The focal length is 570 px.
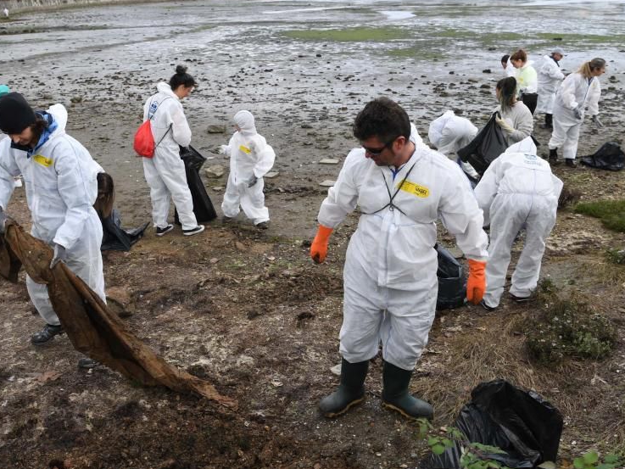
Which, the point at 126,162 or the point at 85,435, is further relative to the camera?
the point at 126,162

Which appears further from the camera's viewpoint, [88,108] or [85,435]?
[88,108]

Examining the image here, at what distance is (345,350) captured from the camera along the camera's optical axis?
11.3ft

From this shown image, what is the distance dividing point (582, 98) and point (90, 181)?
7898 millimetres

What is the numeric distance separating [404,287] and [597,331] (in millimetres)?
1931

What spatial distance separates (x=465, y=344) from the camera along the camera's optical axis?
432 centimetres

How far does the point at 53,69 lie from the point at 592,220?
59.1ft

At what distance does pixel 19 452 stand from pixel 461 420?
2525 millimetres

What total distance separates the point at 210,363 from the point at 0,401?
1416 millimetres

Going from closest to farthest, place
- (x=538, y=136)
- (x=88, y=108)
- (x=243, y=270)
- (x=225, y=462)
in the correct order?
(x=225, y=462) → (x=243, y=270) → (x=538, y=136) → (x=88, y=108)

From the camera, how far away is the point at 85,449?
10.5ft

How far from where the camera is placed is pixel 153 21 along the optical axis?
135ft

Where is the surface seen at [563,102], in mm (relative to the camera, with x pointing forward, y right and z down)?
(8947, 3795, -2010)

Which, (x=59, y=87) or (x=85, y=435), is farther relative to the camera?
(x=59, y=87)

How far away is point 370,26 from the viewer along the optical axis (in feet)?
107

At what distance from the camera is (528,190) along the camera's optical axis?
15.2 feet

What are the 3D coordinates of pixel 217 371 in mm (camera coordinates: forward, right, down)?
(4010, -680, 975)

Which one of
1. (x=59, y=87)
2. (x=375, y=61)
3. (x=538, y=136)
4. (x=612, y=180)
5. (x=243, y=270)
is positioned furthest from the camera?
(x=375, y=61)

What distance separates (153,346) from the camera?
14.2 feet

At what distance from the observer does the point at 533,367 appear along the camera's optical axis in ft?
13.2

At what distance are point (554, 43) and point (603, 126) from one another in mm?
15039

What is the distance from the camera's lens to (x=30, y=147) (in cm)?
363

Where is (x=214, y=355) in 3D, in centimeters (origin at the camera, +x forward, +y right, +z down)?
(419, -74, 91)
